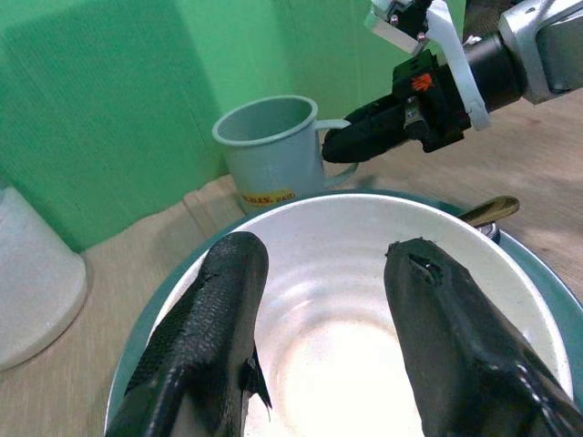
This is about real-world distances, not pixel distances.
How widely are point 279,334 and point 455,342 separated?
16.2cm

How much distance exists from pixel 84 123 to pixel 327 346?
0.264 m

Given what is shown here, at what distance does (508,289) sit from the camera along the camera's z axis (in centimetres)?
14.7

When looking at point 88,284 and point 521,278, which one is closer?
point 521,278

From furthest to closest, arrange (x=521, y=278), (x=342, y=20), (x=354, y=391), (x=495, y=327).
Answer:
(x=342, y=20) → (x=354, y=391) → (x=521, y=278) → (x=495, y=327)

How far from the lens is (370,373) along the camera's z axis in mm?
193

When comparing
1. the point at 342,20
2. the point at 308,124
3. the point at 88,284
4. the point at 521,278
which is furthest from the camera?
the point at 342,20

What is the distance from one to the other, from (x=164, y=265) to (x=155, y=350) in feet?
0.899

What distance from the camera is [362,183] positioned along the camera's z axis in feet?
1.119

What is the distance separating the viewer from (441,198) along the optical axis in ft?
0.995

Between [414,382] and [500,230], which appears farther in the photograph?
[500,230]

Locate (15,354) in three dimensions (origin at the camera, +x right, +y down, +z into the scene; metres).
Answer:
(-0.197, 0.097, 0.262)

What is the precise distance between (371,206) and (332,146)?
0.107 m

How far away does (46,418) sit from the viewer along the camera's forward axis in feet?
0.779

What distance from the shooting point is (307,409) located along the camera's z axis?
0.616ft

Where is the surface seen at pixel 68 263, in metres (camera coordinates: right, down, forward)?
(-0.182, 0.037, 0.297)

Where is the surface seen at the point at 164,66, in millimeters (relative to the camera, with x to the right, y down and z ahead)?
(-111, -129, 316)

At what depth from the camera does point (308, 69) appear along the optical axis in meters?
0.383

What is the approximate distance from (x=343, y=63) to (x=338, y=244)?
10.37 inches

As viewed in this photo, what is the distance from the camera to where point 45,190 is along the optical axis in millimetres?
316

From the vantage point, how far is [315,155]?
0.942 feet

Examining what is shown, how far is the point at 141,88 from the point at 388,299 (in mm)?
295

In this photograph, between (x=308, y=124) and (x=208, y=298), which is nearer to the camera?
(x=208, y=298)
